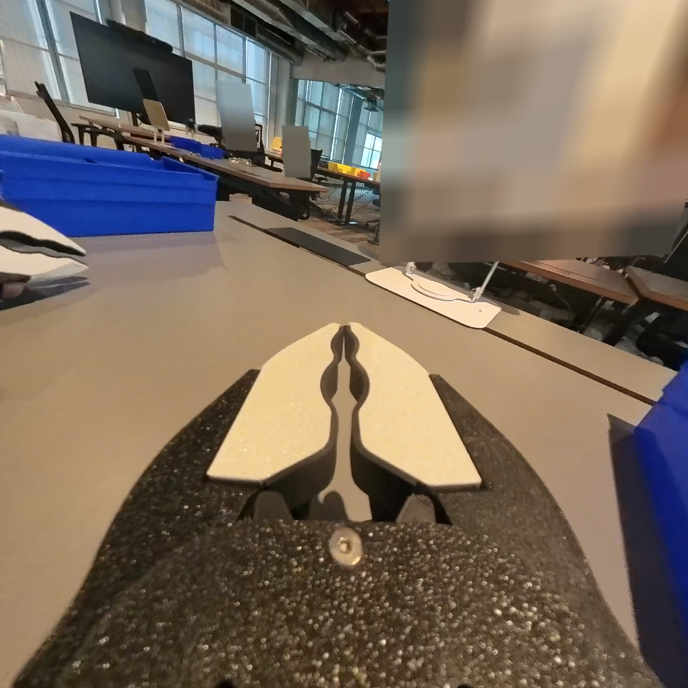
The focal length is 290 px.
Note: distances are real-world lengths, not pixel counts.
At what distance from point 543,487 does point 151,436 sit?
21.5 centimetres

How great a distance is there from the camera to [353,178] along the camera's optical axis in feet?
14.105

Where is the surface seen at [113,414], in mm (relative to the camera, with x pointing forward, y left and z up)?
(199, 158, -48)

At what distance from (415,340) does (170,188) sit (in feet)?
1.580

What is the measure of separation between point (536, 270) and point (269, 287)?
4.773ft

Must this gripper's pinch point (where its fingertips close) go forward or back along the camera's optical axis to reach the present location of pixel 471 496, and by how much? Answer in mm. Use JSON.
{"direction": "back", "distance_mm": 83}

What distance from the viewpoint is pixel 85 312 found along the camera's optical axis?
0.939 feet

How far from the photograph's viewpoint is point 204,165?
2.710 metres

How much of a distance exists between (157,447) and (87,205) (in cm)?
44.1

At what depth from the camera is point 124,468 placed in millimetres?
170

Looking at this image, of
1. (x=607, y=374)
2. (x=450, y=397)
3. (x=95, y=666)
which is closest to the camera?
(x=95, y=666)

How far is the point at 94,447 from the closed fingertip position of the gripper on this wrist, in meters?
0.173

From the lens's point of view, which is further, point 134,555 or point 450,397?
point 450,397

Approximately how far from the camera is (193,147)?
3022mm

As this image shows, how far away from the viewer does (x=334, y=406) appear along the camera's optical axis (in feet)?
0.754

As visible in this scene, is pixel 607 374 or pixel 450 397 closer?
pixel 450 397

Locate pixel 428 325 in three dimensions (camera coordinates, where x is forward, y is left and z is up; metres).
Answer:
(0.420, -0.122, 0.027)

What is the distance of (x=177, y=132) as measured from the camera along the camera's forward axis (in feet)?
15.831

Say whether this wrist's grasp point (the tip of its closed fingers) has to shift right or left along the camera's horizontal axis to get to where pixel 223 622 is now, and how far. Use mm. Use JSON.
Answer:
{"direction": "left", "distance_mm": 16}

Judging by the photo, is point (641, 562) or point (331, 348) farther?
point (641, 562)

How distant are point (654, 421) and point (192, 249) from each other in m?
0.633

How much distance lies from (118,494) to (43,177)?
455mm

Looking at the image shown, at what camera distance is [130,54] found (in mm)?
4331

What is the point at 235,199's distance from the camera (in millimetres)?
4458

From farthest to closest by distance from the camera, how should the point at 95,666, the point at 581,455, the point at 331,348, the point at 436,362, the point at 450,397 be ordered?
the point at 436,362 > the point at 581,455 > the point at 331,348 > the point at 450,397 > the point at 95,666

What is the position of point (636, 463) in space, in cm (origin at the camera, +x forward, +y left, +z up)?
(26.2, -26.6, -10.8)

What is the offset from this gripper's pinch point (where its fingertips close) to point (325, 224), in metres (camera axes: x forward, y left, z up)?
(4.617, 0.298, 1.960)
